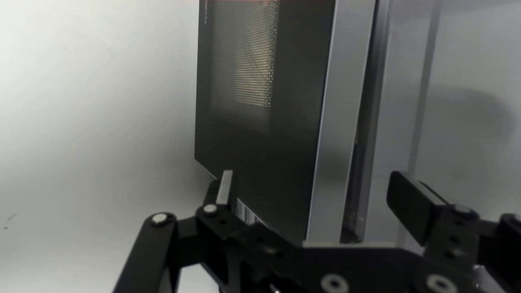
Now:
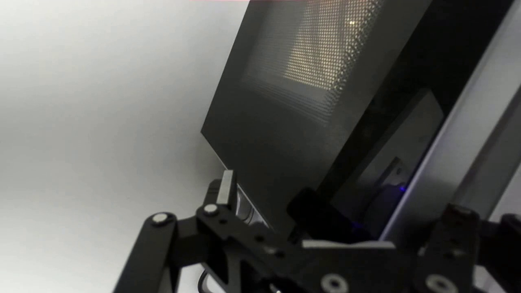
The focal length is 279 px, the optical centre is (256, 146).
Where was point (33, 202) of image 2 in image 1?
[56, 255]
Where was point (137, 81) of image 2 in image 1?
[114, 132]
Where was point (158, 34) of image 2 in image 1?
[121, 89]
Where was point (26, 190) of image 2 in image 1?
[48, 246]
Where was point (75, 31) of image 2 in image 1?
[53, 106]
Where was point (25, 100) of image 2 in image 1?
[27, 173]
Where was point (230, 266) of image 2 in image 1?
on the gripper
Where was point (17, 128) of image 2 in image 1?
[27, 197]
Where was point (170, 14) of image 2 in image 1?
[126, 70]
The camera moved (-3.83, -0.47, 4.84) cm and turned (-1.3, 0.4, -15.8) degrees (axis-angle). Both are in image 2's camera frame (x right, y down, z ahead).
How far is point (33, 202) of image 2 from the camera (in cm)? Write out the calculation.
Match in image 1: (56, 255)
Lens distortion: small
Without the rotation = (56, 255) rotated by (1.3, -0.4, 15.8) degrees = (33, 190)
Parallax in y = 190 - 202 = -12 px
Pixels from centre = 190 - 146 = 44 px
Depth = (focal length * move down - pixels from centre * move ahead) / parallax = (279 * (-0.47) - 44 * 4.84) / (-12) = (-131.13 - 212.96) / (-12) = -344.09 / (-12) = 28.7 cm
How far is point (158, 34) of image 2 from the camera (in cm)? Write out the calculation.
Match in image 1: (121, 89)
Lens distortion: small
Without the rotation = (121, 89) rotated by (1.3, -0.4, 15.8) degrees = (139, 47)
Parallax in x = 139 - 158 = -19 px
Pixels from centre = 139 - 256 = -117 px
Depth = (focal length * move right - pixels from centre * move ahead) / parallax = (279 * (-3.83) - (-117) * 4.84) / (-19) = (-1068.57 - (-566.28)) / (-19) = -502.29 / (-19) = 26.4 cm
